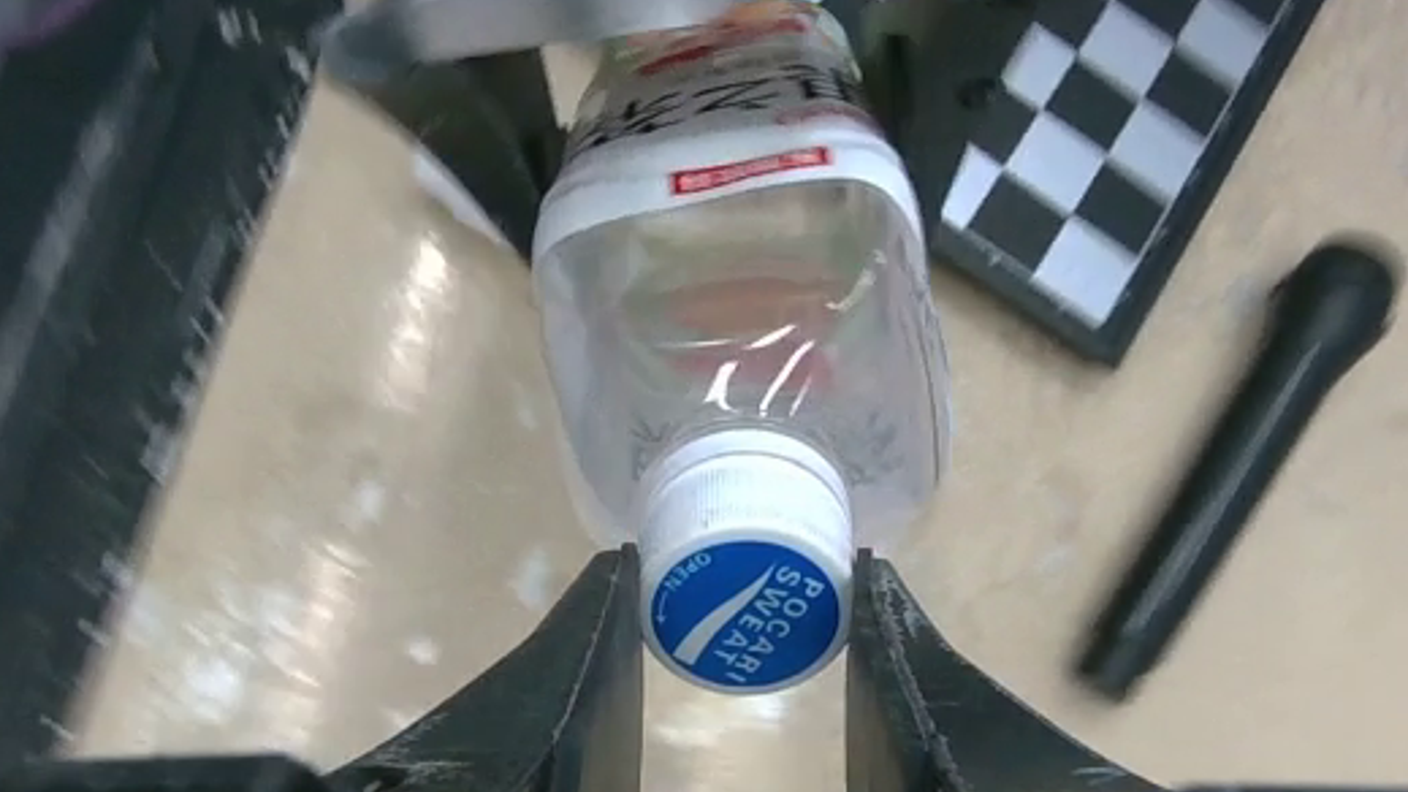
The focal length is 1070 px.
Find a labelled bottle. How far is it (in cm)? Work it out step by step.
Position in the image: (731, 259)
Endpoints: (555, 382), (934, 314)
Size in pixels = sqrt((934 - 555)**2 + (382 - 314)**2) = 385 px
Actual size ~ 6.5 cm
Depth = focal length * actual size / size in pixels = 1070 * 6.5 / 385 = 18.1 cm
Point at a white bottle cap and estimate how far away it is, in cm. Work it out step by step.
Position in the image: (744, 538)
Endpoints: (746, 429), (746, 693)
Size in pixels = 693 - 429 = 264 px
Actual size ~ 3.6 cm
Depth = focal length * actual size / size in pixels = 1070 * 3.6 / 264 = 14.6 cm
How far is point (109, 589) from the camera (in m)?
0.38
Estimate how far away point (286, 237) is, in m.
0.42
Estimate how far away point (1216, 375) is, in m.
0.48
